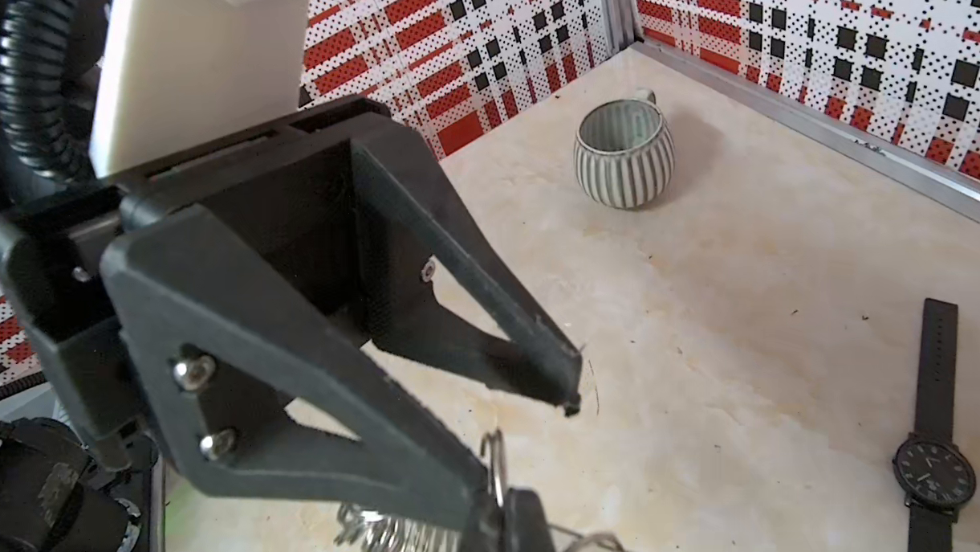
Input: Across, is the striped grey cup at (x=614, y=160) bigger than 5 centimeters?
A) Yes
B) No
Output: A)
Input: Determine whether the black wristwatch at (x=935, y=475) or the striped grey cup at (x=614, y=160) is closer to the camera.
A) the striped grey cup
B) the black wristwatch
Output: B)
